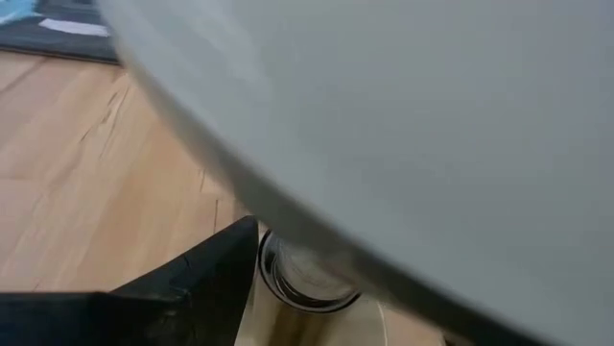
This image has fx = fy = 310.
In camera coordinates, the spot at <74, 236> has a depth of 7.2 inches.
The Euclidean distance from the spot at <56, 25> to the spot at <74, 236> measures 11.8 inches.
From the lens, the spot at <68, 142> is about 9.3 inches away.
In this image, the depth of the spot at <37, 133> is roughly 9.4 inches.
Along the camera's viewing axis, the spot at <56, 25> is 13.7 inches out.
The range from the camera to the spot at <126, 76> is 12.2 inches.
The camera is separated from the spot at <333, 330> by 6.6 inches.
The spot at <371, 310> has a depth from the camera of 7.1 inches.
